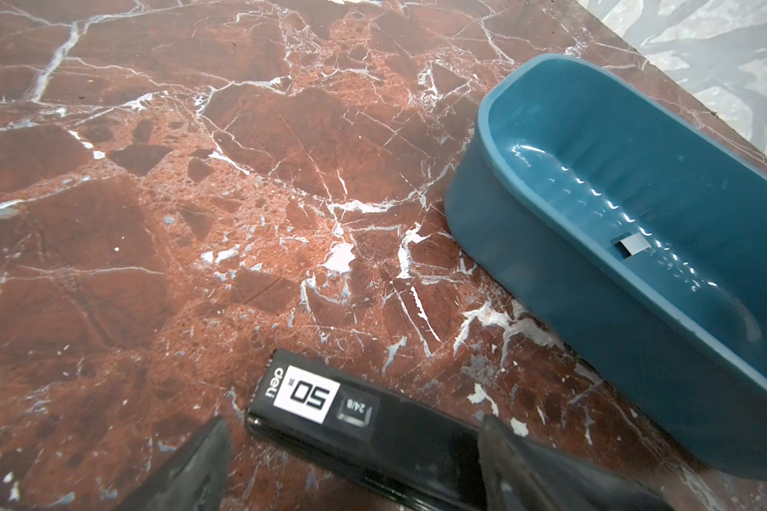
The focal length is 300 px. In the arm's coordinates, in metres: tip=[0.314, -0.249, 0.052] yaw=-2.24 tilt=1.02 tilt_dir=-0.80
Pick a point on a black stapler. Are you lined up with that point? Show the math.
Black stapler: pixel (390, 440)
Spot straight below the gripper: (347, 436)
Gap right in the image ≈ 0.015 m
Gap up in the image ≈ -0.001 m
Image right, in the arm's axes = (cos(yaw), sin(yaw)) = (cos(-2.24), sin(-2.24)) = (-0.620, -0.784)
Image up, in the arm's axes = (-sin(yaw), cos(yaw)) = (0.784, -0.620)
Move = gap right × image right + gap up × image up = 0.015 × (-0.620, -0.784) + (-0.001) × (0.784, -0.620) = (-0.010, -0.011) m
New position = tip + move = (0.314, -0.249) + (-0.010, -0.011) = (0.304, -0.260) m
Distance to move = √((-0.010)² + (-0.011)²) = 0.015 m
Lined up (within 0.02 m)? 0.015 < 0.02, so yes
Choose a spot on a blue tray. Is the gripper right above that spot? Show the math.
Blue tray: pixel (504, 219)
Spot straight below the gripper: (347, 436)
Gap right in the image ≈ 0.077 m
Gap up in the image ≈ 0.088 m
Image right, in the arm's axes = (cos(yaw), sin(yaw)) = (cos(-2.24), sin(-2.24)) = (-0.620, -0.784)
Image up, in the arm's axes = (-sin(yaw), cos(yaw)) = (0.784, -0.620)
Move = gap right × image right + gap up × image up = 0.077 × (-0.620, -0.784) + 0.088 × (0.784, -0.620) = (0.021, -0.115) m
New position = tip + move = (0.314, -0.249) + (0.021, -0.115) = (0.335, -0.364) m
Distance to move = √(0.021² + (-0.115)²) = 0.117 m
Lined up (within 0.02 m)? 0.117 ≥ 0.02, so no
